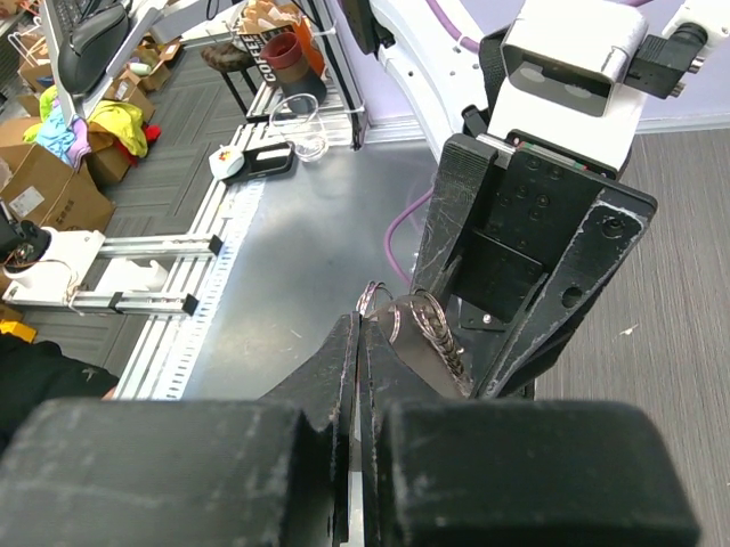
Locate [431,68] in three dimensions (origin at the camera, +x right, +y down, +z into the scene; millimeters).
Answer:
(52, -165, 359)

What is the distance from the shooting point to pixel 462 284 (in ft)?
0.783

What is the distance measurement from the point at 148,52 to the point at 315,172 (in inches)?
108.32

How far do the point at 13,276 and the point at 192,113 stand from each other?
6.570ft

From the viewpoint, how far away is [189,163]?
7.377 feet

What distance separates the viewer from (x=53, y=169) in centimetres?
195.6

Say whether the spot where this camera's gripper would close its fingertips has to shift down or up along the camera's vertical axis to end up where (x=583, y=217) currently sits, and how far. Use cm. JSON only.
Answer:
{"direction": "up", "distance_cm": 4.1}

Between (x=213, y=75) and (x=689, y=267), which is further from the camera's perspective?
(x=213, y=75)

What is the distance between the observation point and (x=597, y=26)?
15.2 centimetres

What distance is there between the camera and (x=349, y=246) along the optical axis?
0.688m

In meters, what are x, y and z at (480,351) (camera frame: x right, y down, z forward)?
(0.138, 0.095, 0.542)

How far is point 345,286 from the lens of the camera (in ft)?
2.139

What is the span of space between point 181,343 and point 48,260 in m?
0.300

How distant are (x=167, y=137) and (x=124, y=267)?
6.308 feet

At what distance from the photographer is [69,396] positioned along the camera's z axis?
28.92 inches

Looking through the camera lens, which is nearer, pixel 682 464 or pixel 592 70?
pixel 592 70

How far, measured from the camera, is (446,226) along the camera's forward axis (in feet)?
0.666

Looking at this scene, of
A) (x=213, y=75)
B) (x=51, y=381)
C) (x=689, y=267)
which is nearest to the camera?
(x=689, y=267)

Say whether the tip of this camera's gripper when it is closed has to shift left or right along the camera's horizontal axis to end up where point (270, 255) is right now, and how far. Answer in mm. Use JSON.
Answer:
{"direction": "left", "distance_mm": 153}

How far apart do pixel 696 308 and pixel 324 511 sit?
579mm

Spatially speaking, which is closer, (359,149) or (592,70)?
(592,70)

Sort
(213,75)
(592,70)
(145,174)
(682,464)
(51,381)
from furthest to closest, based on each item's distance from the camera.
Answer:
(213,75) > (145,174) > (51,381) > (682,464) > (592,70)

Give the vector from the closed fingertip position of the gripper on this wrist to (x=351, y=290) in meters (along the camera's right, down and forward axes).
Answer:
(-0.019, 0.007, 0.497)

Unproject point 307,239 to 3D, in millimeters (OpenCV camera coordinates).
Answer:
(-96, -53, 721)

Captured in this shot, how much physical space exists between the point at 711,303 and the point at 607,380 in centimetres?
14.8

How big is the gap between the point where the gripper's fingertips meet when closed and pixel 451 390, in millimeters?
64

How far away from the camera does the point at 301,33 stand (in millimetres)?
844
